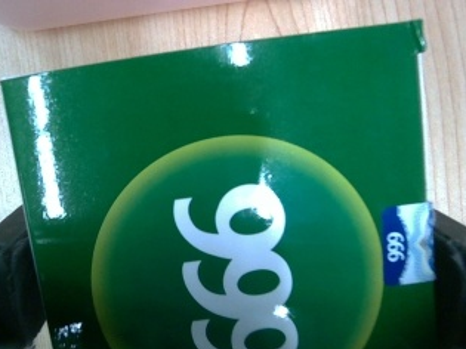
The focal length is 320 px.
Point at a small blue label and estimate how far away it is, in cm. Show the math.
Position in the image: (409, 218)
Opposite edges: (408, 204), (408, 283)
Size in the image = 283 − 204 = 79 px
True size ≈ 1.5 cm
Depth = focal length × true size ÷ size in the image = 320 × 1.5 ÷ 79 = 6.1 cm
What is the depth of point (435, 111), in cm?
13.4
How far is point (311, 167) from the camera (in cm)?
5.7
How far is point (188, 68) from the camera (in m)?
0.06
